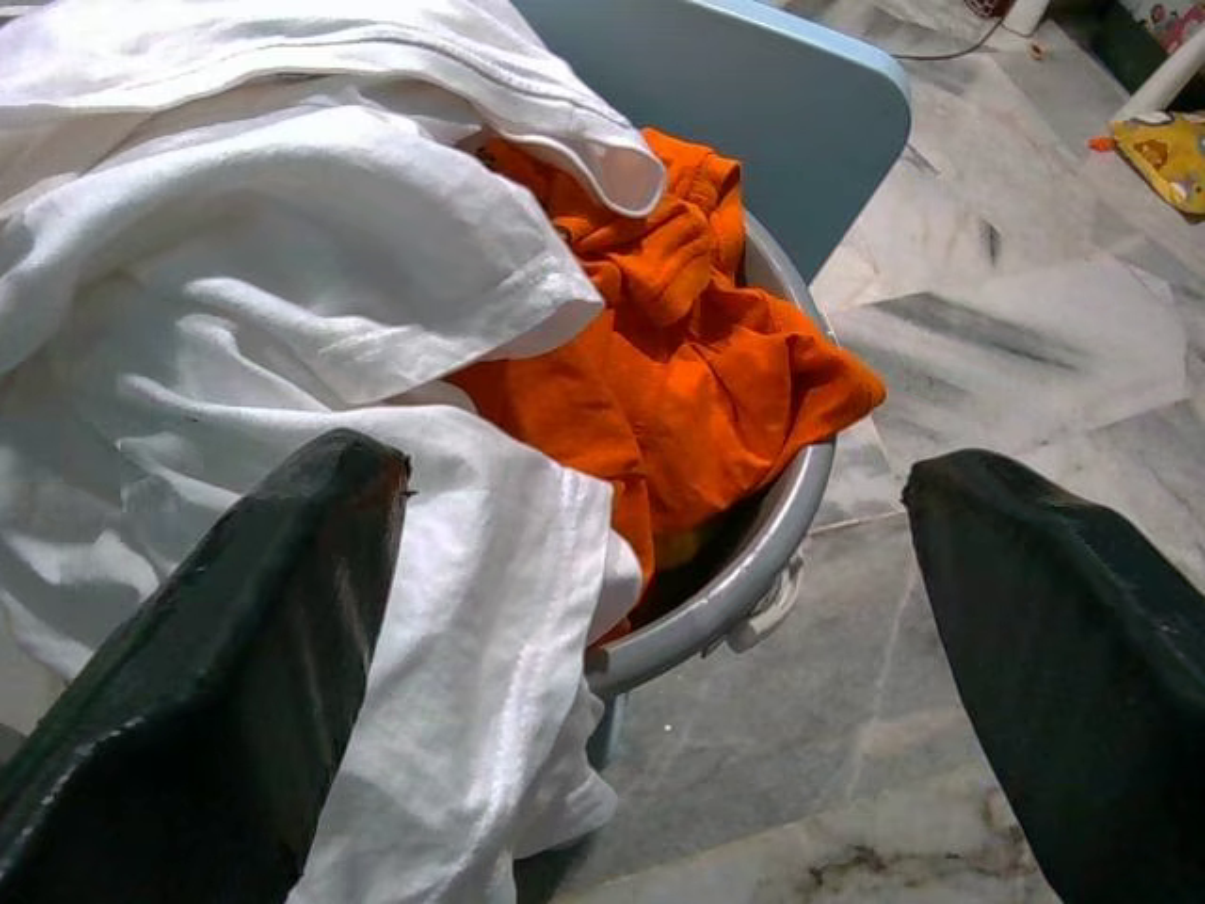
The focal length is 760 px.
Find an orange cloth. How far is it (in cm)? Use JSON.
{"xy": [686, 347], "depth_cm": 33.8}
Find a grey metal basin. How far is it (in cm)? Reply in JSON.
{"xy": [752, 575], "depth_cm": 27.6}
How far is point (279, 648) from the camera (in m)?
0.066
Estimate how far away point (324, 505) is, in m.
0.077
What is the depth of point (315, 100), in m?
0.223
